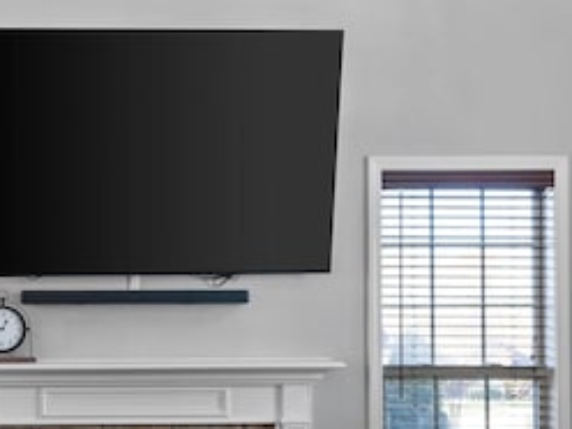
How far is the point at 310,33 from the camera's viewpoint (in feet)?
14.1

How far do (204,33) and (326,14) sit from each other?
25.0 inches

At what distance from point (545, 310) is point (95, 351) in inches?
76.6

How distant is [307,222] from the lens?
438cm

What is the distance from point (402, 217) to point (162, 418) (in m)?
1.35

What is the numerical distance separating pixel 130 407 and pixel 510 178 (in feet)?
6.26

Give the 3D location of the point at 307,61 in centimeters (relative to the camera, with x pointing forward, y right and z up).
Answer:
(433, 8, 61)

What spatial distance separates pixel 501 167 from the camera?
4.66m

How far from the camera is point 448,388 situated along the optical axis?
181 inches

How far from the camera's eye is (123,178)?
425cm

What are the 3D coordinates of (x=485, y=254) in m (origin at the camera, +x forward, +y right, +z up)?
(4.65, 0.84, -0.18)

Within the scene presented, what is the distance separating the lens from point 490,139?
4.68 metres

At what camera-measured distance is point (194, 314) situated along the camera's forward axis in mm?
4408

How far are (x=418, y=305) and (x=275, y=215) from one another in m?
0.76

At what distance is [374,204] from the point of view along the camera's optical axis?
4544 mm

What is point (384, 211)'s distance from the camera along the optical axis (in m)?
4.59

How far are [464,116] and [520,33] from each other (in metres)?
0.43

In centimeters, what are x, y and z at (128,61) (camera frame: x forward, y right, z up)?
(422, -64, 61)
